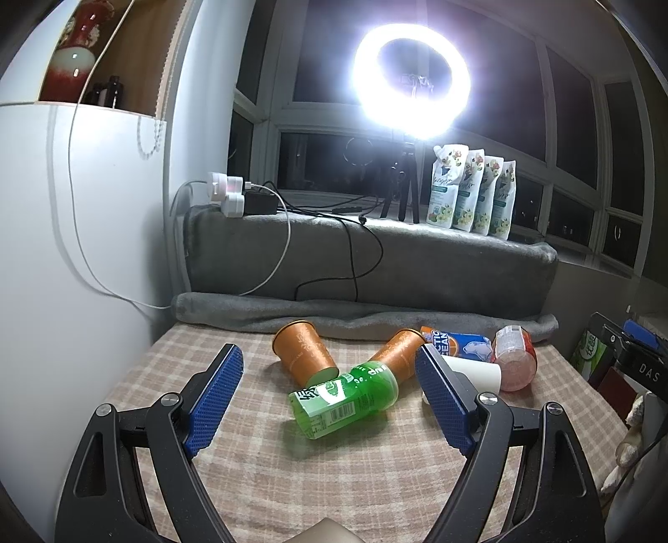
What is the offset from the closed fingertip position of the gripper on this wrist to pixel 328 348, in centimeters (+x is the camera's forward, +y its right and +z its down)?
(28.8, -0.1, 8.4)

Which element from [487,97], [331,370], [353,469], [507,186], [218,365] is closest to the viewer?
[218,365]

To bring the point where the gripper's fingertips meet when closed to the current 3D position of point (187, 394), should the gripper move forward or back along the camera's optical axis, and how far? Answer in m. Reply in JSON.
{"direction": "back", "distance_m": 0.056}

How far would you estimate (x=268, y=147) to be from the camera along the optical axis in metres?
1.042

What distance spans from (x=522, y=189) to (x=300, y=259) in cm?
140.5

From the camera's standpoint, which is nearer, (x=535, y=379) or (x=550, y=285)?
(x=535, y=379)

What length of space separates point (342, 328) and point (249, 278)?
7.70 inches

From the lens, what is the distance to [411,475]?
0.202m

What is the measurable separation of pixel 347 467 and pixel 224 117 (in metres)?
0.815

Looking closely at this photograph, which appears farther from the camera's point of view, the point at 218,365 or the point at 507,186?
the point at 507,186

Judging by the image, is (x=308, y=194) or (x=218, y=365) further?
(x=308, y=194)

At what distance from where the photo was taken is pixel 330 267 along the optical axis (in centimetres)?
45.4

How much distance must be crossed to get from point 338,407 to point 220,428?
0.464ft

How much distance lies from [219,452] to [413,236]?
434mm

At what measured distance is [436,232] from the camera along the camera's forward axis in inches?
17.22

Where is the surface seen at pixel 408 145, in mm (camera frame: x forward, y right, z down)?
(479, 168, -282)

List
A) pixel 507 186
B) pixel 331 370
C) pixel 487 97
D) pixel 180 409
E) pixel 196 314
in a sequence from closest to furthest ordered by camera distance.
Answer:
pixel 180 409, pixel 331 370, pixel 196 314, pixel 507 186, pixel 487 97

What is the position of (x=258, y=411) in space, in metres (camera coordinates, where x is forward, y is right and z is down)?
(0.276, -0.086, 0.164)

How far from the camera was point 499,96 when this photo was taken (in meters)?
0.911

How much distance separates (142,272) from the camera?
1.263 ft

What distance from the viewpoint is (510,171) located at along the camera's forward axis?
1.738 feet

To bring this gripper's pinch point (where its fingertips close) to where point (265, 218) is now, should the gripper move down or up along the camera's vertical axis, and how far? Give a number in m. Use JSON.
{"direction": "up", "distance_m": 0.139}

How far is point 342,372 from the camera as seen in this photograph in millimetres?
366

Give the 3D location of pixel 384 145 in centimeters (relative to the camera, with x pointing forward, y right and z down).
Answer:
(107.1, 25.9, -61.8)

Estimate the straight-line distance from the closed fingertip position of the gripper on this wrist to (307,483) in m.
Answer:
0.180

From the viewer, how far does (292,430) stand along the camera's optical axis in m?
0.256

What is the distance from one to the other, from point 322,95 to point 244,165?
490 mm
